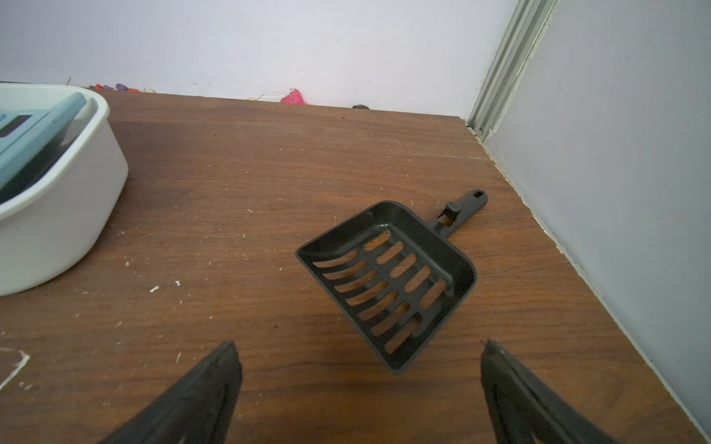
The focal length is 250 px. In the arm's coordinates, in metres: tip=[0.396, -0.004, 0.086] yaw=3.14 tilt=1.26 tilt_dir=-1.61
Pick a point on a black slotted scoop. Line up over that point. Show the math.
Black slotted scoop: pixel (386, 264)
Spot straight below the gripper: (343, 404)
Gap right in the picture ≈ 0.033 m
Gap up in the picture ≈ 0.093 m
Picture right, in the arm's axes = (cos(yaw), sin(yaw)) = (cos(3.14), sin(3.14)) = (-1.000, 0.002)
Picture up, in the arm's axes = (-sin(yaw), cos(yaw)) = (-0.002, -1.000)
Move = gap right · picture right + gap up · picture up = 0.033 · (-1.000, 0.002) + 0.093 · (-0.002, -1.000) = (-0.033, -0.093) m
New position = tip + move = (0.396, -0.004) + (-0.033, -0.093) = (0.363, -0.097) m
Length of the move = √((-0.033)² + (-0.093)²) = 0.099 m
Lined up already (within 0.02 m)? 0.099 ≥ 0.02, so no
